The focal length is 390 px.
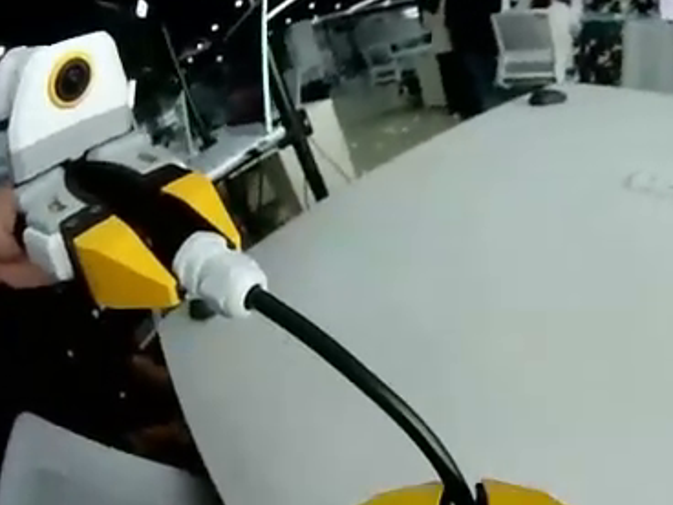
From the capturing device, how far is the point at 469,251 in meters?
0.409

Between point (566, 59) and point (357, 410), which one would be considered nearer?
point (357, 410)

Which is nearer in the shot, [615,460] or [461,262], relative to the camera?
[615,460]

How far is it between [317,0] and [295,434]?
5637 mm

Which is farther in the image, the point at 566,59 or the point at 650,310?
the point at 566,59

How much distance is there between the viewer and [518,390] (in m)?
0.243

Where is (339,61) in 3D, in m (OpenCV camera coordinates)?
(-0.113, -2.565, 4.807)

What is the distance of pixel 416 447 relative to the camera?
0.242 metres

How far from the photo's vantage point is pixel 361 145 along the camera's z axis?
12.201 ft

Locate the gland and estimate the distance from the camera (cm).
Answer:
(222, 279), 11.7 cm

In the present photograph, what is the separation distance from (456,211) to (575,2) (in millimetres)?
3593

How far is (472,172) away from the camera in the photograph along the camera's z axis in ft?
1.906

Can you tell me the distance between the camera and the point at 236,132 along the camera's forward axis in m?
0.791

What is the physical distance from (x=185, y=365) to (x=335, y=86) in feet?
16.519

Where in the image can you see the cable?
(368, 392)

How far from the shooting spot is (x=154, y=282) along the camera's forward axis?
120mm

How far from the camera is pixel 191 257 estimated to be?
4.91 inches

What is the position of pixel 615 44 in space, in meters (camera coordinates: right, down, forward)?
(1.725, -1.515, 1.848)

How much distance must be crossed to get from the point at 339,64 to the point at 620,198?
508.4cm
